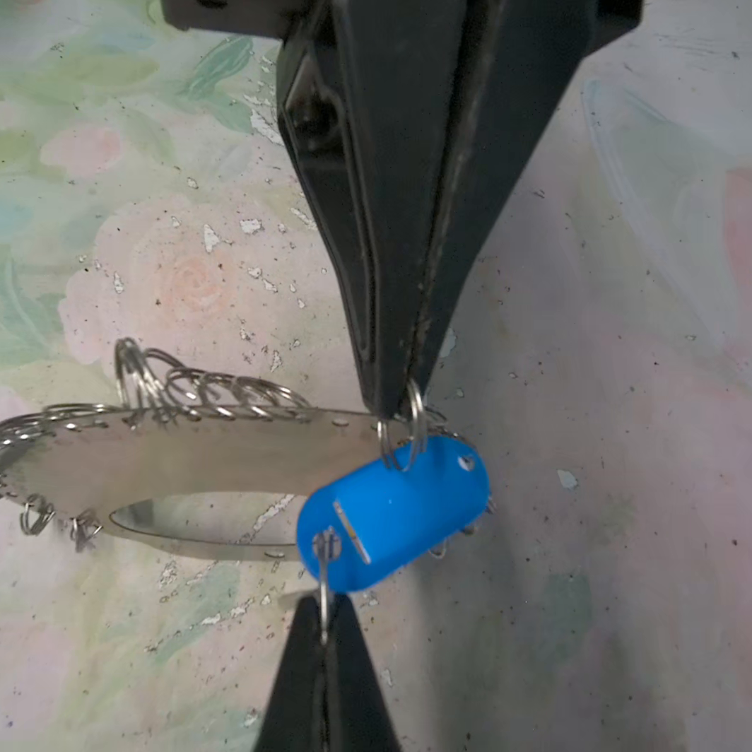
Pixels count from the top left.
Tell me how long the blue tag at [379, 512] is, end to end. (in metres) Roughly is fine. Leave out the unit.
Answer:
0.05
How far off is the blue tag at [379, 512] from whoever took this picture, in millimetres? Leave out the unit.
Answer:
109
